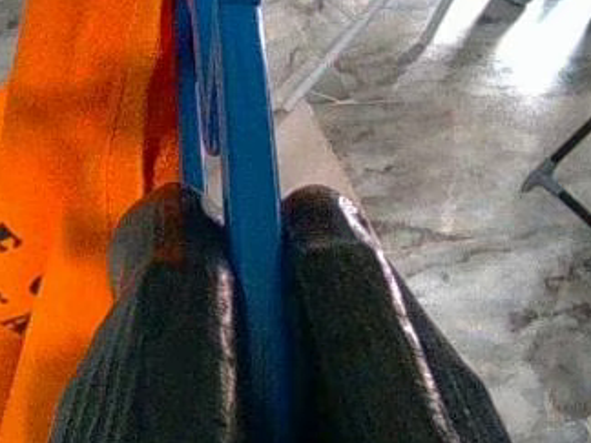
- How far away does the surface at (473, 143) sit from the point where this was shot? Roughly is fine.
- 1.3 metres
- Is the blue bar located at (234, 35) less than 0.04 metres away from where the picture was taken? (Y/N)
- N
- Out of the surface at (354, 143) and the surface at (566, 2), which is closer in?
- The surface at (354, 143)
